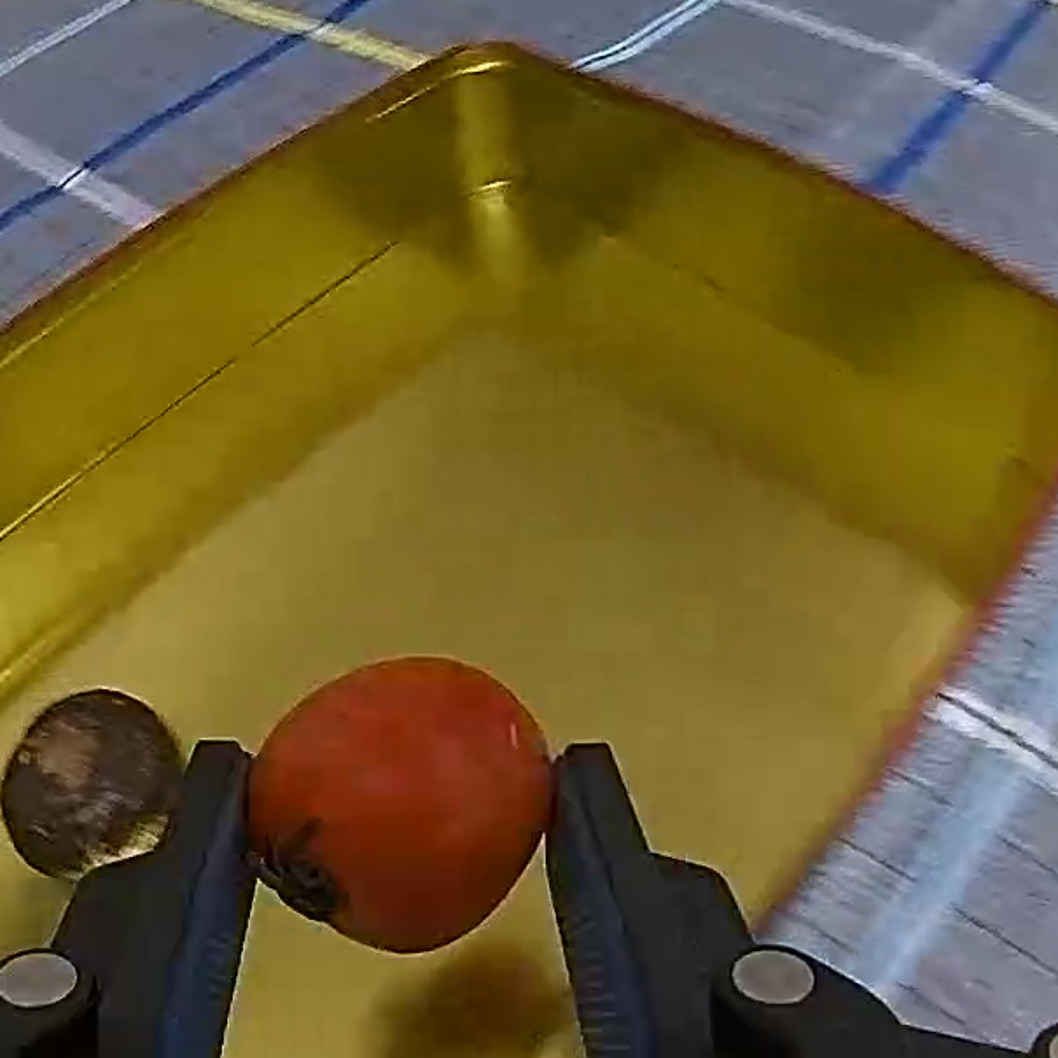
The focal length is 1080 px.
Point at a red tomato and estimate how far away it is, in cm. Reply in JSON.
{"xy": [401, 798], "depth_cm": 10.3}
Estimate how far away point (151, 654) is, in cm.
21.3
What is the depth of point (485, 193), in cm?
27.7
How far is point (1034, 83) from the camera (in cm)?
30.6
